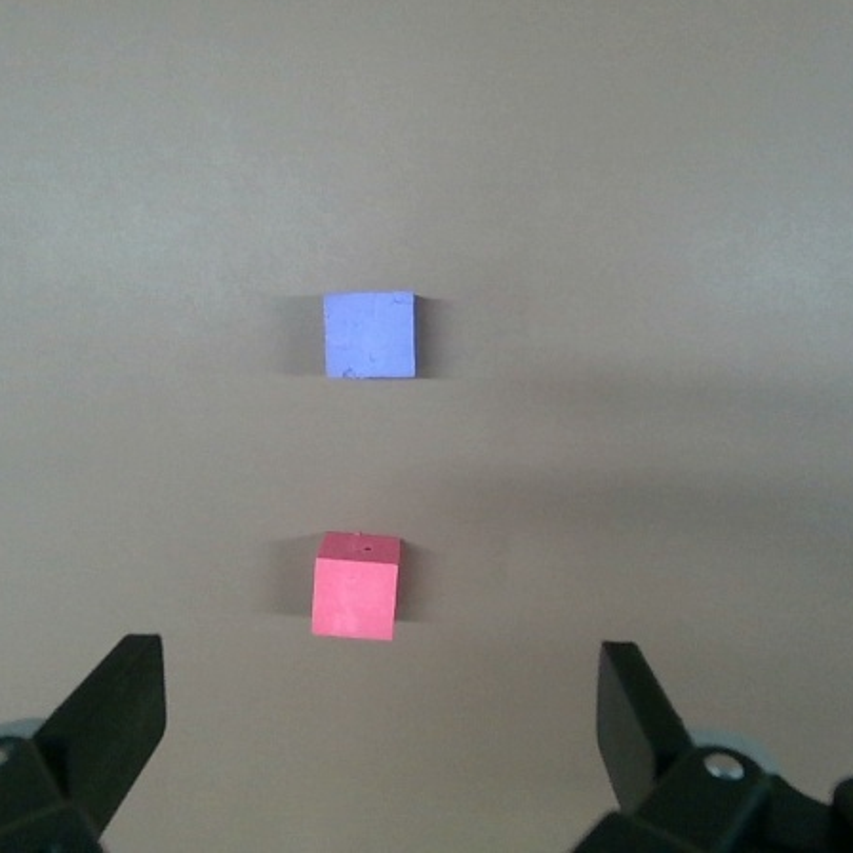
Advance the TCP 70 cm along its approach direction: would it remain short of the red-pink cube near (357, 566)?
nope

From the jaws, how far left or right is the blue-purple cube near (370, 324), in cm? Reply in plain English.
Measured left/right from the fingertips, the blue-purple cube near (370, 324) sits 3.1 cm left.

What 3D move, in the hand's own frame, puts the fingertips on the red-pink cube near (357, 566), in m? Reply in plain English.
Using the gripper's own axes, the move from the fingertips to the red-pink cube near (357, 566) is 0.042 m left, 0.087 m down and 0.364 m forward.

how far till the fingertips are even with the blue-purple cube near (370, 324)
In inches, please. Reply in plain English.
Looking down the gripper's axis, the fingertips are behind the blue-purple cube near (370, 324) by 13.9 in.

